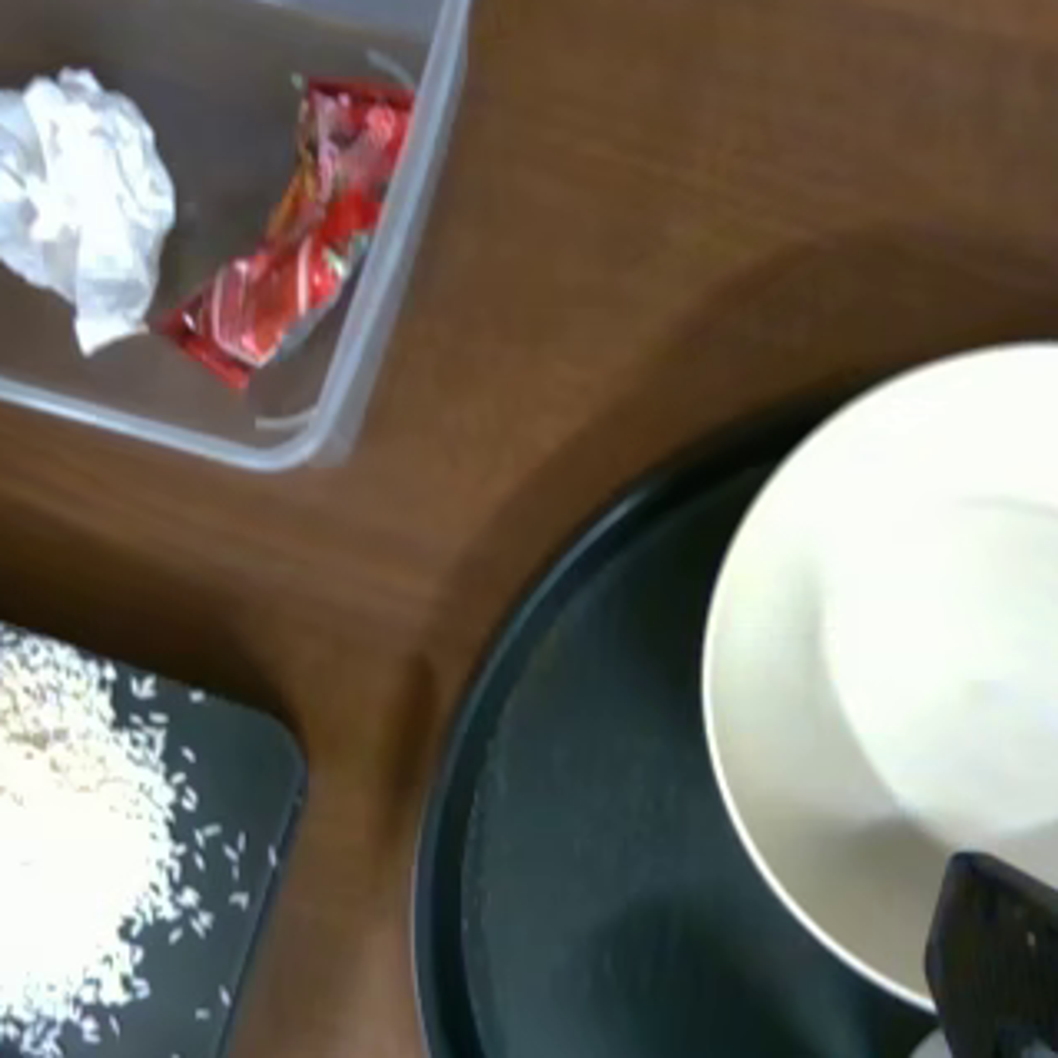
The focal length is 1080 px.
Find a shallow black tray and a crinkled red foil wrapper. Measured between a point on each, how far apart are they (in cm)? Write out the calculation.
Shallow black tray: at (631, 986), depth ~ 37.0 cm
Crinkled red foil wrapper: at (240, 323), depth ~ 37.0 cm
Offset in the image plane ~ 26.5 cm
Depth offset = 37.0 - 37.0 = 0.0 cm
Total distance = sqrt(offset in the image plane**2 + depth offset**2) = sqrt(26.5**2 + 0.0**2) = 26.5 cm
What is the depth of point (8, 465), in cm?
40.8
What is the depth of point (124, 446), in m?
0.40
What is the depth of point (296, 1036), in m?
0.38
